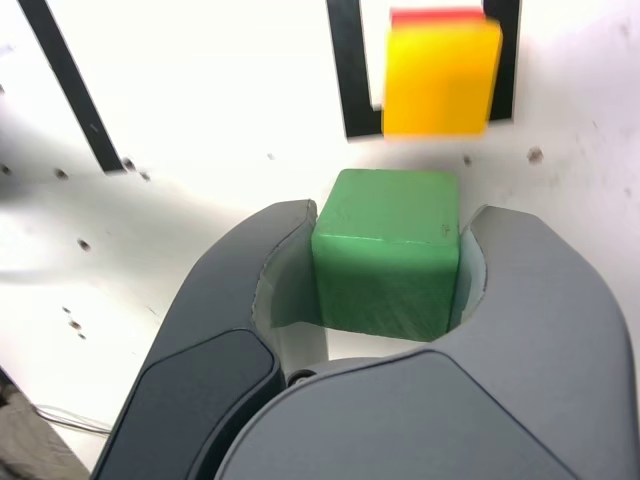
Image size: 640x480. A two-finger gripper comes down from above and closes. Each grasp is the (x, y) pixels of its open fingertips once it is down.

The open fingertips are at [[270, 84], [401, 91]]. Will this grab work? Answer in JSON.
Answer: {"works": false, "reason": "finger_hits_object"}

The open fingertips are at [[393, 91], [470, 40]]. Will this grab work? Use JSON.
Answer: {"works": false, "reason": "too_narrow"}

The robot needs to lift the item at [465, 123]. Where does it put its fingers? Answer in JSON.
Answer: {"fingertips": [[361, 74], [505, 73]]}

